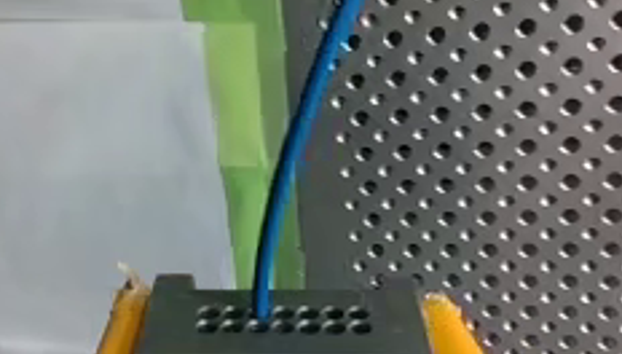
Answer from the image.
**Question:** Tell me whether the point at (486, 108) is closer to the camera than the point at (30, 317).
**Answer:** Yes

**Question:** Please compute the straight-line distance between the point at (604, 248) and the point at (486, 108). (in millimeters) Use a full sentence.
**Answer:** Measured in 3D, the distance from the point at (604, 248) to the point at (486, 108) is 99mm.

**Question:** Estimate, in the real 3D scene, the distance from the point at (113, 146) to the point at (473, 159). (in millimeters) Use a full sentence.
**Answer:** The point at (113, 146) and the point at (473, 159) are 199mm apart.

**Question:** Report the depth value at the point at (473, 159). (in millimeters) Use a full sentence.
**Answer:** In camera coordinates, the point at (473, 159) has a depth of 413mm.

**Question:** How far does the point at (604, 248) lie from the point of view of this shot in millimeters? Use a full sentence.
**Answer:** The point at (604, 248) has a depth from the camera of 427mm.

**Question:** How far away does the point at (475, 36) sit from the point where this was shot in millimeters? Use a full sentence.
**Answer:** In camera coordinates, the point at (475, 36) has a depth of 386mm.

